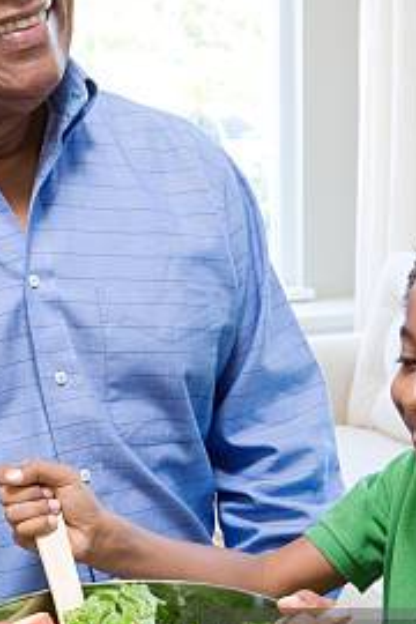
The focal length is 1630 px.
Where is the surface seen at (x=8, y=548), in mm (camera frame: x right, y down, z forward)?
(-198, 234, 1616)

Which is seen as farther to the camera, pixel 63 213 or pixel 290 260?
pixel 290 260

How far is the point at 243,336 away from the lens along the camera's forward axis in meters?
1.75

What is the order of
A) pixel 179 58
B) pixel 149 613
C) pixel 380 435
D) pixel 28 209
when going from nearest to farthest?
pixel 149 613 → pixel 28 209 → pixel 380 435 → pixel 179 58

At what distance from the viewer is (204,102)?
5.46 meters

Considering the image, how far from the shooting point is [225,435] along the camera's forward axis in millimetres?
1746

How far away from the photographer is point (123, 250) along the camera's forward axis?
1693mm

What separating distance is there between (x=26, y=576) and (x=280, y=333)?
39 cm

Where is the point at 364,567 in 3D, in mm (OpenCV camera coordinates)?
(152, 250, 1579)

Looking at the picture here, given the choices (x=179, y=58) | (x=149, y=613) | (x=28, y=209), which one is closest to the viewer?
(x=149, y=613)

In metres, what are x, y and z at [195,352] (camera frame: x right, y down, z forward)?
(-0.01, 0.04, 1.69)

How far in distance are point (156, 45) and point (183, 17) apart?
135 mm

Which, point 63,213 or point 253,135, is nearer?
point 63,213

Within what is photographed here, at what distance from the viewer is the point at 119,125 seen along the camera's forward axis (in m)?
1.77

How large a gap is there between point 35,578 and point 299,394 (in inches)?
14.0

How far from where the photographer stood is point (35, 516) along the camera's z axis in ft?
4.73

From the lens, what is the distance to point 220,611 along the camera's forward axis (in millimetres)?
1359

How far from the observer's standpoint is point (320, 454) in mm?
1767

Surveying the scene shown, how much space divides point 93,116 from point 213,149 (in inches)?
5.4

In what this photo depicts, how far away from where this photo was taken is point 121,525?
5.03 feet

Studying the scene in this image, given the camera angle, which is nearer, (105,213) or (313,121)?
(105,213)

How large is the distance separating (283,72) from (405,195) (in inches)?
29.9

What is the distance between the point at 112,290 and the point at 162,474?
197 millimetres
